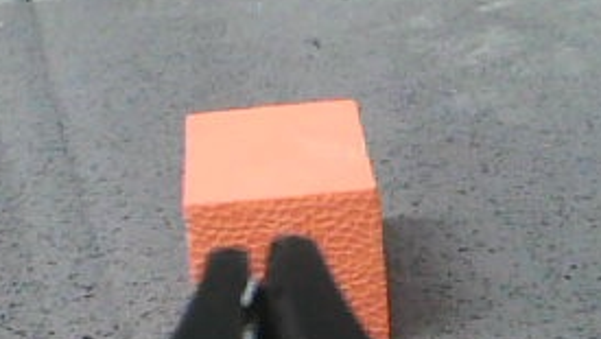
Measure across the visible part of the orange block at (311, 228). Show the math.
Actual size: about 5.7 cm
Edge pixels: (189, 238), (380, 223)
Apparent size = sqrt((380 - 189)^2 + (238 - 223)^2) = 192 px
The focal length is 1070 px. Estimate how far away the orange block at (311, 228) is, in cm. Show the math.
Depth = focal length * actual size / apparent size = 1070 * 5.7 / 192 = 31.8 cm
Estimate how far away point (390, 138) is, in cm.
47.5
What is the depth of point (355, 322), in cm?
9.4
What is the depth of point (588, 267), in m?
0.37
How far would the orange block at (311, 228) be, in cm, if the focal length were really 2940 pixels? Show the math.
Depth = focal length * actual size / apparent size = 2940 * 5.7 / 192 = 87.3 cm
